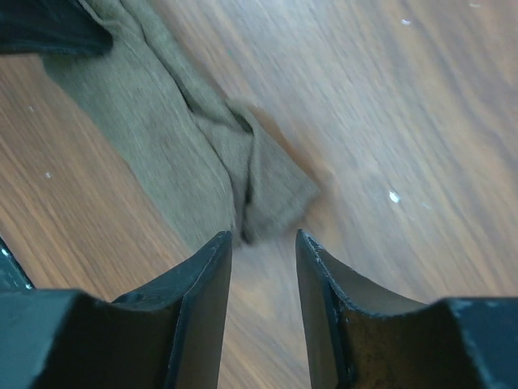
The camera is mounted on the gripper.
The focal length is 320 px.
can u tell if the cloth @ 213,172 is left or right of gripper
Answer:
Left.
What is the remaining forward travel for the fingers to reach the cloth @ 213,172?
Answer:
About 6.4 centimeters.
